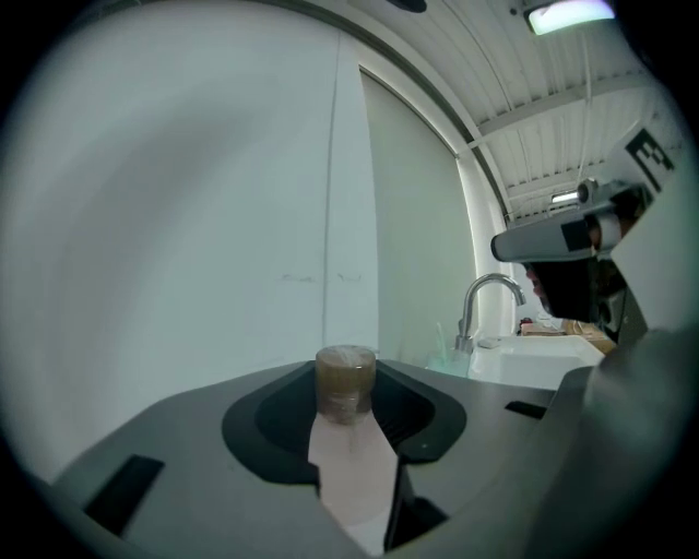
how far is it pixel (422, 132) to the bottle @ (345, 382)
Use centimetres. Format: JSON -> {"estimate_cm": 165.8}
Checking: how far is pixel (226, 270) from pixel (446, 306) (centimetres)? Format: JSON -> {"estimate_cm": 98.4}
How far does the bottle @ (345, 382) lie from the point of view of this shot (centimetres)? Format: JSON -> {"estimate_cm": 8.0}
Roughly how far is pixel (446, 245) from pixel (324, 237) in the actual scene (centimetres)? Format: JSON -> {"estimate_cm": 94.8}
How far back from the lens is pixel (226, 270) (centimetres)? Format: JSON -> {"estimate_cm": 14.9}
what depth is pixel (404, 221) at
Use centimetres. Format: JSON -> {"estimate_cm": 66.4}
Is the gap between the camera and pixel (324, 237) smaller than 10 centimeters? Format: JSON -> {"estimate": false}
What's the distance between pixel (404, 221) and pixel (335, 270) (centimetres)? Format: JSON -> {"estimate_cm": 56.4}
